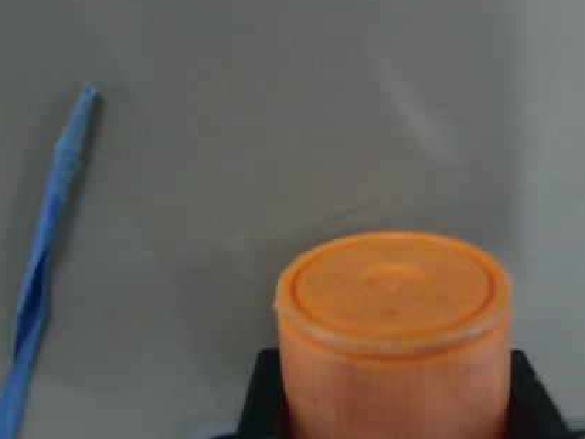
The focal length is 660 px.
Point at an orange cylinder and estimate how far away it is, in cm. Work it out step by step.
Pixel: (395, 317)
Edge pixels: (282, 360), (509, 360)
Apparent size = 509 - 282 = 227 px
Real size ~ 4.3 cm
Depth = focal length * real size / apparent size = 660 * 4.3 / 227 = 12.5 cm
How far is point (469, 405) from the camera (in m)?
0.118
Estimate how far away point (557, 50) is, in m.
0.154
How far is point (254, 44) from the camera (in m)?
0.137
